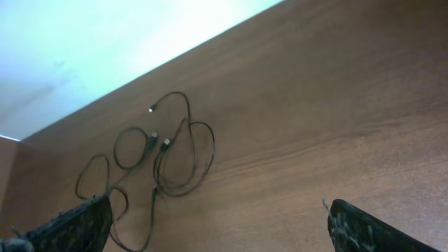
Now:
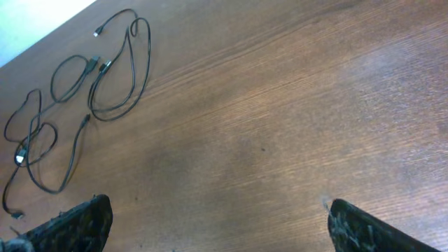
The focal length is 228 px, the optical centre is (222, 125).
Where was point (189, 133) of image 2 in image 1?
[247, 218]
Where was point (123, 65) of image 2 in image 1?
[182, 146]
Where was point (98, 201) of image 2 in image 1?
on the gripper
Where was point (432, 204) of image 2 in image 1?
out of view
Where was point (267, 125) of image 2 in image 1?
[308, 222]
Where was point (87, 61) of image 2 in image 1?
[147, 136]
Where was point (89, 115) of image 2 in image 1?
[156, 188]
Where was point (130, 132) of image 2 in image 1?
[196, 209]
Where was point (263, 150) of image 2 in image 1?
[307, 241]
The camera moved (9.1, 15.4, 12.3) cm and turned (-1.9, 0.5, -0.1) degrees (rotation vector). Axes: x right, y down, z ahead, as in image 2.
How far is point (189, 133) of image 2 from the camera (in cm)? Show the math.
In image 1: (247, 218)
Lens distortion: small
Without the rotation = (247, 218) rotated by (1.9, -0.5, 0.1) degrees = (245, 209)
Parallax in y = 209 − 133 = 76 px
Pixels from centre = 209 − 125 = 84 px
Depth = (focal length × move down − pixels from centre × move ahead) / parallax = (228 × 15.4 − 84 × 12.3) / 76 = (3511.2 − 1033.2) / 76 = 2478 / 76 = 32.6 cm
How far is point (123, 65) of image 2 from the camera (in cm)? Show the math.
In image 1: (182, 146)
Lens distortion: small
Without the rotation = (182, 146) rotated by (1.9, -0.5, 0.1) degrees = (180, 138)
Parallax in y = 138 − 65 = 73 px
Pixels from centre = 138 − 125 = 13 px
Depth = (focal length × move down − pixels from centre × move ahead) / parallax = (228 × 15.4 − 13 × 12.3) / 73 = (3511.2 − 159.9) / 73 = 3351.3 / 73 = 45.9 cm
